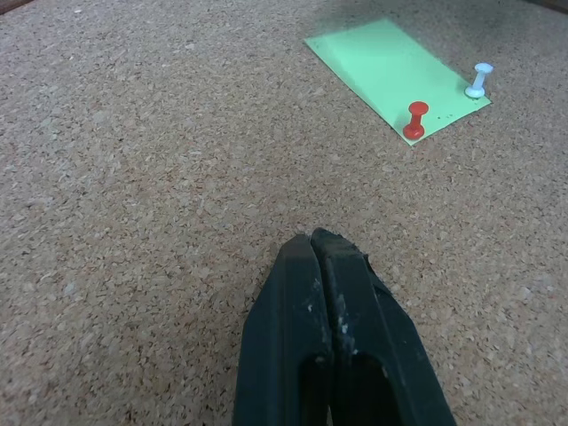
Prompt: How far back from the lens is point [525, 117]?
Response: 14.8cm or so.

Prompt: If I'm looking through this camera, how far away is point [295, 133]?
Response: About 13.1cm from the camera.

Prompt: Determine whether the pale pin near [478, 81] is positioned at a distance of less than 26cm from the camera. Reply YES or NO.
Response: YES.

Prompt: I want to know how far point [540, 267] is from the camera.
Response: That's 10.9cm.

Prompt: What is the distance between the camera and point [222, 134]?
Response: Roughly 12.7cm from the viewpoint.

